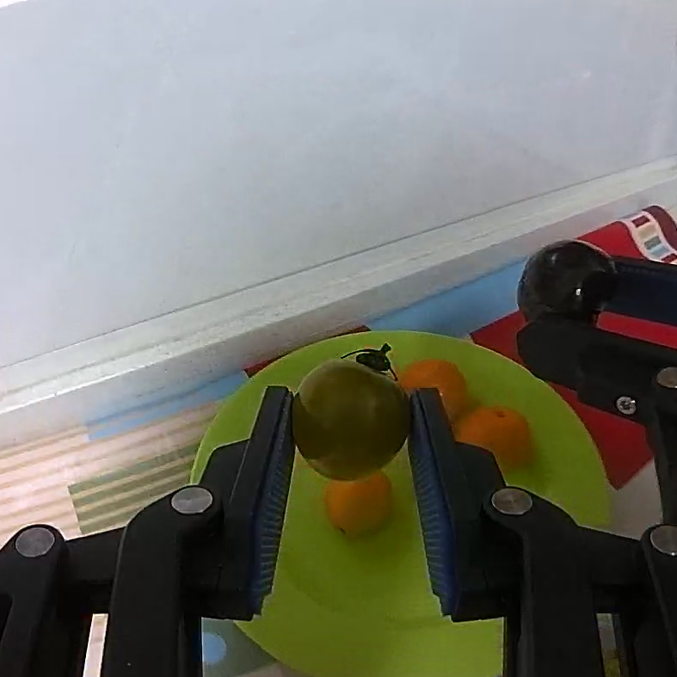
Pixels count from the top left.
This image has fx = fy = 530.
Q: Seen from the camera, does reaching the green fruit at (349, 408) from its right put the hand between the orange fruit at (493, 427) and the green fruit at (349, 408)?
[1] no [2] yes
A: [2] yes
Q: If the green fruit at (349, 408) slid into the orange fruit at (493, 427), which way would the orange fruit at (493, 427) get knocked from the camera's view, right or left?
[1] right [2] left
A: [1] right
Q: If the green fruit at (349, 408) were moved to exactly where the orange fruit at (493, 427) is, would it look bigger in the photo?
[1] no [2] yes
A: [1] no
